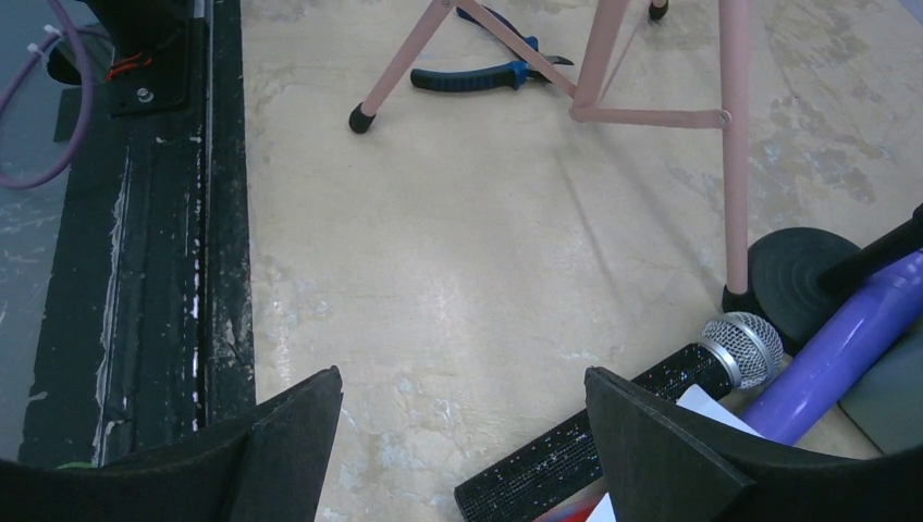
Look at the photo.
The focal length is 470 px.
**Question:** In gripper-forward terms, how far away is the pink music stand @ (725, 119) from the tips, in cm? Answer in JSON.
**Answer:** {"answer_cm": 16.9}

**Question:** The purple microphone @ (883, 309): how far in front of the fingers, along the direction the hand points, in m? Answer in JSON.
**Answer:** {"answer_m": 0.117}

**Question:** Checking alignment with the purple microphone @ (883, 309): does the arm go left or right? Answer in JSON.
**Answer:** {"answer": "right"}

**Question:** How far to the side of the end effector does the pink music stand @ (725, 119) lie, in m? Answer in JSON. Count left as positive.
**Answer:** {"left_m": -0.151}

